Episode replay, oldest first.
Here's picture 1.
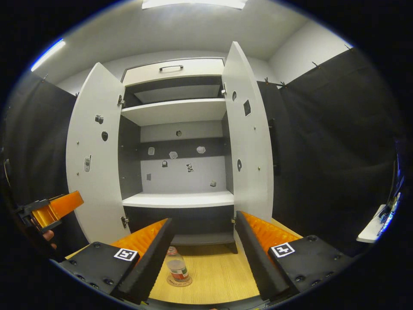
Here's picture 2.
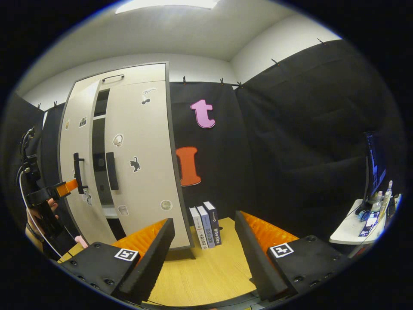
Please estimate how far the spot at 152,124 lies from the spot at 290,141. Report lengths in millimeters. 884
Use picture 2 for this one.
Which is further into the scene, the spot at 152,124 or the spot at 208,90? spot at 208,90
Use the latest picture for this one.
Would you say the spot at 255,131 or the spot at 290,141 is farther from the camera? spot at 255,131
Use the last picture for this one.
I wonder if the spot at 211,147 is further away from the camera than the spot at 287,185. Yes
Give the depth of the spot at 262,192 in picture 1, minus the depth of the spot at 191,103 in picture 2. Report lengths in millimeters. -827
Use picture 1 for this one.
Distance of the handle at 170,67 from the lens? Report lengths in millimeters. 534
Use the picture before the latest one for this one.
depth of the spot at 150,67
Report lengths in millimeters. 532
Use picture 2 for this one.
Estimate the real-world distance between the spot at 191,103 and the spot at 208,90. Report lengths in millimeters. 256
